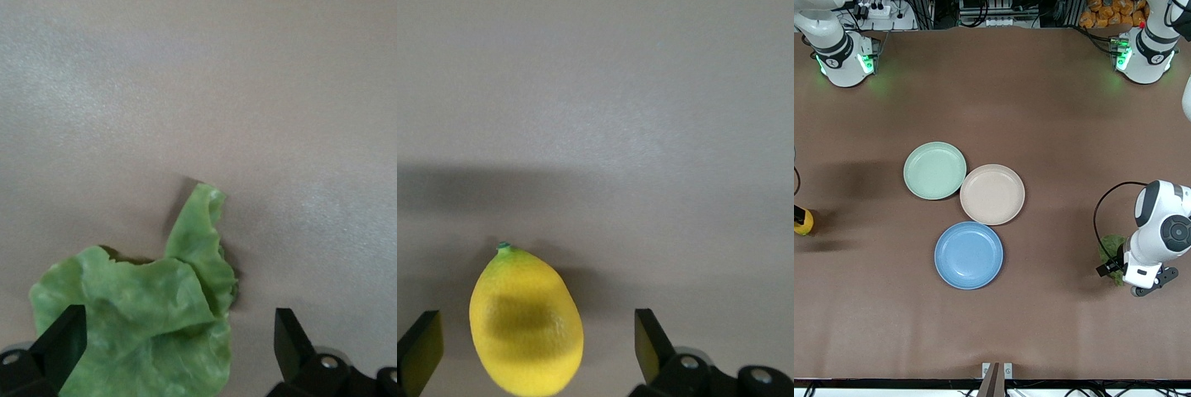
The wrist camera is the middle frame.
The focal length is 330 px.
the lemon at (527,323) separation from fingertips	10 millimeters.
